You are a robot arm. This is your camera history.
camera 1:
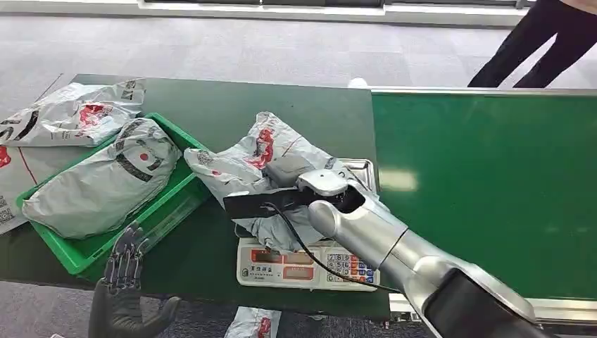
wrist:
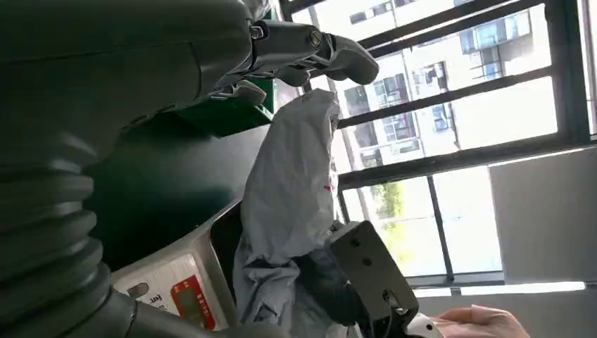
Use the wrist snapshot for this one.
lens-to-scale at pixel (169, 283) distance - 0.3 m.
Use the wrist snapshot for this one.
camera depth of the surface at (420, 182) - 2.8 m.
